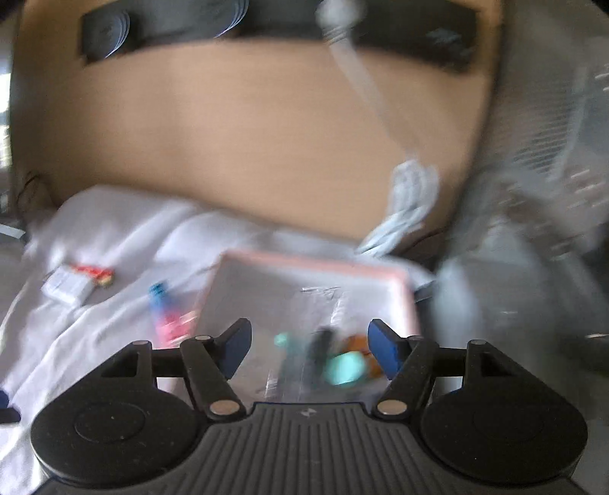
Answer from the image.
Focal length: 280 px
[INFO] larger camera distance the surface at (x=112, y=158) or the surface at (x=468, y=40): the surface at (x=112, y=158)
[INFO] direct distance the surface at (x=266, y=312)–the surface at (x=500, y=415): 28 centimetres
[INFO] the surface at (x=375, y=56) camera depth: 23 centimetres
